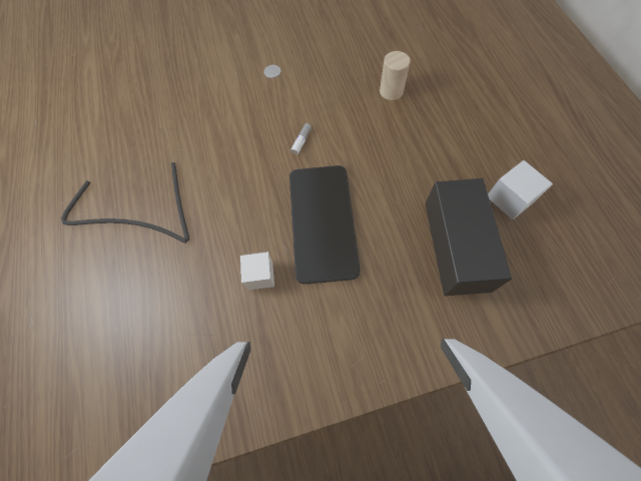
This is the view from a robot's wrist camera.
[request] What's the difference between how far the battery at (300, 138) is and how far the box at (466, 237) is from the camera (centimetres)? No need to be exact. Return JSON.
[reply] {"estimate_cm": 10}
[request] Need to know the nearer one: the coin at (272, 71) or the phone at (323, 225). Return JSON.
[reply] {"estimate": "phone"}
[request] From this vantage point, how far off is the block at (518, 189) (centimetres)? No need to be exact. Return JSON.
[reply] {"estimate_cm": 39}
[request] Give me the depth of the cylinder at (394, 75). Report lengths in centimetres. No need to be exact. Return JSON.
[reply] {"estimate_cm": 46}
[request] How far is the cube at (256, 271) from where the picture was taken (centimetres)? No need to be exact. Return JSON.
[reply] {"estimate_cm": 38}
